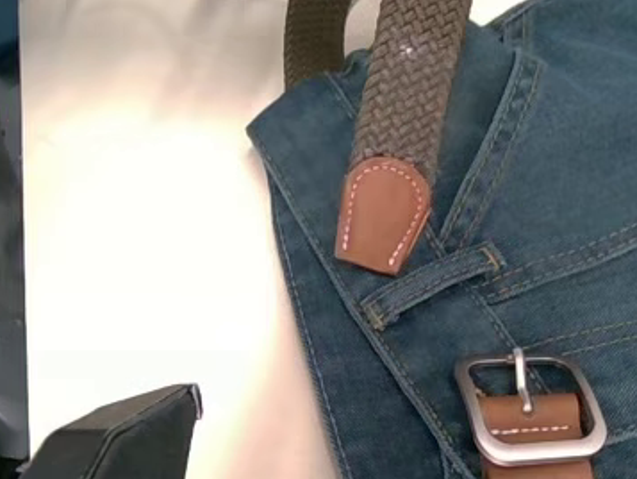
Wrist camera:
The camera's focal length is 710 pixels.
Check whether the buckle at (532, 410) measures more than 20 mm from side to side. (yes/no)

yes

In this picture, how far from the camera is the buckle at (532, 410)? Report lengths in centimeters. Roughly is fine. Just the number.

21

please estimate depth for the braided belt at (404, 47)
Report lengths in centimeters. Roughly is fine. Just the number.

24

